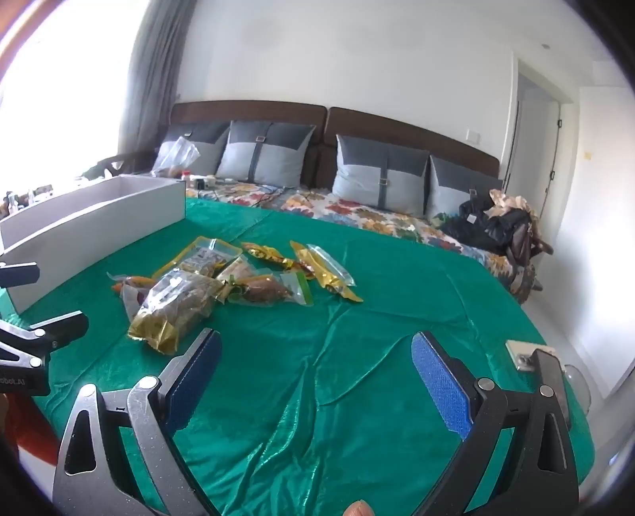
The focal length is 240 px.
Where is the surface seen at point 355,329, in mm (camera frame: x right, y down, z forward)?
(54, 87, 313)

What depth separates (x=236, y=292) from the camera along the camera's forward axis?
317 mm

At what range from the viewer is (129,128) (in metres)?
1.290

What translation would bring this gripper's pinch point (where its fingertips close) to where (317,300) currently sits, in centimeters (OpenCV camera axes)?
(0.3, 1.8, 23.0)

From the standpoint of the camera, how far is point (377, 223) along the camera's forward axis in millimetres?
1045

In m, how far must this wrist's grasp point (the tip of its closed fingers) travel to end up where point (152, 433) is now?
0.098

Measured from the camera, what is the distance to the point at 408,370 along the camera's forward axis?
0.256 meters

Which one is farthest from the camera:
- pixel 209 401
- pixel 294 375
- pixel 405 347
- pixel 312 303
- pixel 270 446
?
pixel 312 303

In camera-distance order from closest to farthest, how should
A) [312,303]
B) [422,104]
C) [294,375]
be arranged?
[294,375], [312,303], [422,104]

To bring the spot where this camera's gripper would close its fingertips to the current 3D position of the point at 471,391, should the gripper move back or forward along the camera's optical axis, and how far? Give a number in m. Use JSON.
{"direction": "back", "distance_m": 0.069}

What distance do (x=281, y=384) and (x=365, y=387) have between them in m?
0.087

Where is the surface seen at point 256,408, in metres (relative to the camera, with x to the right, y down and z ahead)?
(-0.052, 0.132, 0.191)

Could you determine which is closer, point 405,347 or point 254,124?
point 405,347

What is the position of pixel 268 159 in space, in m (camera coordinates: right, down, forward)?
(-0.270, -0.611, 1.337)

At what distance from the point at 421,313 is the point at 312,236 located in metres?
0.314

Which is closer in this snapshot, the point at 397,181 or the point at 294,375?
the point at 294,375

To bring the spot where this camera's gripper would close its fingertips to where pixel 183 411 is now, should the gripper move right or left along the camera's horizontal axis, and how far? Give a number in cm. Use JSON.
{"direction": "left", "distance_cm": 4.6}

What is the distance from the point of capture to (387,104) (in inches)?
52.41

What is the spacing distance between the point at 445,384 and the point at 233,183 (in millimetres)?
1432

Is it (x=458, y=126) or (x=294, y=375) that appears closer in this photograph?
(x=294, y=375)

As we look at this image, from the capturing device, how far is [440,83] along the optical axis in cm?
119.9

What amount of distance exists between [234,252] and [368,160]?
1.154 meters

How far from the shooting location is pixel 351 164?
52.06 inches

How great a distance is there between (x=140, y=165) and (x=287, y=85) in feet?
4.153

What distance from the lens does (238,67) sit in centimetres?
134.8

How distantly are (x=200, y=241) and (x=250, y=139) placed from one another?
1185mm

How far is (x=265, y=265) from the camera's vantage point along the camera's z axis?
42.0 centimetres
